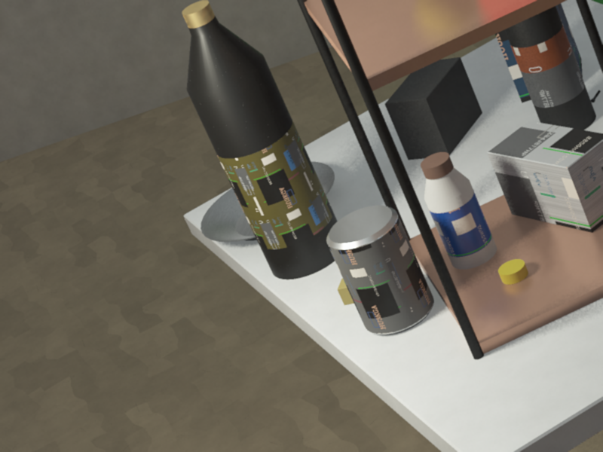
Would you say the box at (552,175) is behind the surface at (378,416), depth-wise, from the camera's view? Write 1 for yes and 0 for no. 0
Camera distance of the bottle at (258,147)? around 2.08 m
Does the surface at (188,3) lie farther from the camera than the surface at (554,249)? Write 1 for yes and 0 for no. 1
I'd like the distance from the camera to the surface at (214,267). around 4.22 m
Please verify whether the lens is less than 1 m from the can at (381,270). Write 1 for yes and 0 for no. 0
Straight-line distance, the can at (381,270) to the bottle at (258,147)? around 0.23 m
The surface at (417,232) is how far from the camera? around 2.14 m
